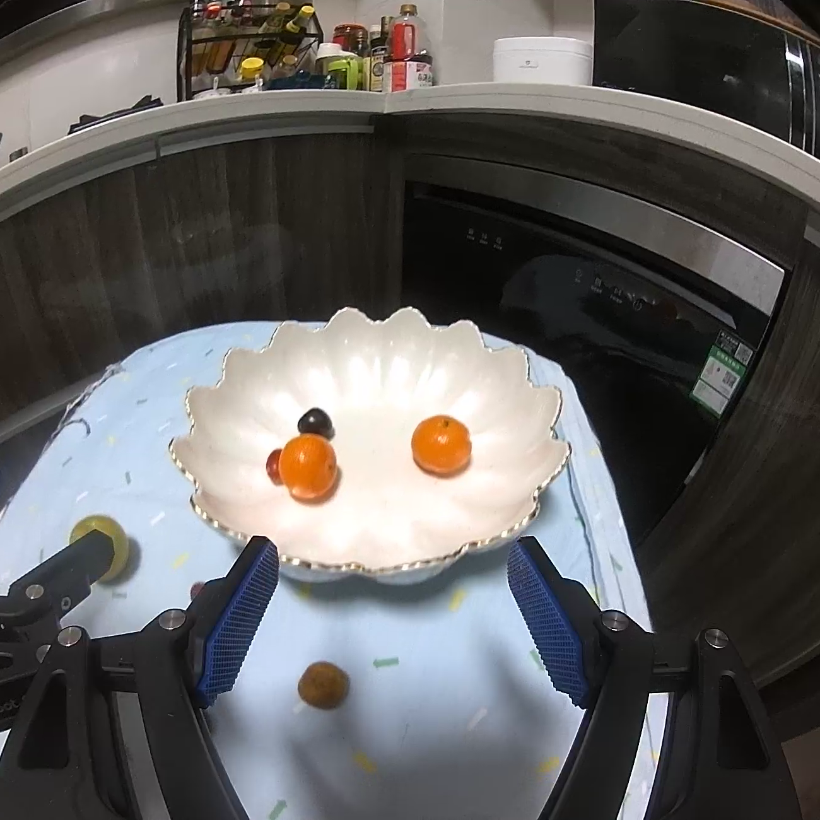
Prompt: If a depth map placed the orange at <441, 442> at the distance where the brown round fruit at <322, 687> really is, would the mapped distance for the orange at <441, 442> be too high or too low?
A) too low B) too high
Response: A

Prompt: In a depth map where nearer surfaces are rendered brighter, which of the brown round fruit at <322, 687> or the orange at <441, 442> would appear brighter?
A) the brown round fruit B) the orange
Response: A

